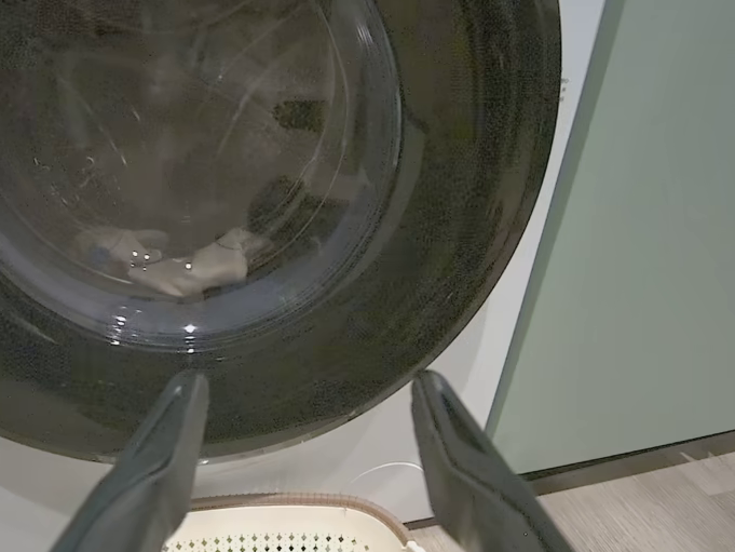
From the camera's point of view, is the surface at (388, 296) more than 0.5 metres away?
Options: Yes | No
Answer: No
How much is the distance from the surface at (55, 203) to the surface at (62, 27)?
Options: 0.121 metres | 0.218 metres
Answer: 0.121 metres
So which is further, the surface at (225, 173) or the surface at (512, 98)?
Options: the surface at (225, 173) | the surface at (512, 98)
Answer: the surface at (225, 173)
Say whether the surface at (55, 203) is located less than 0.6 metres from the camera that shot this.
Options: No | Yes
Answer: Yes
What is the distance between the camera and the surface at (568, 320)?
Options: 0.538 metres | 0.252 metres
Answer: 0.538 metres
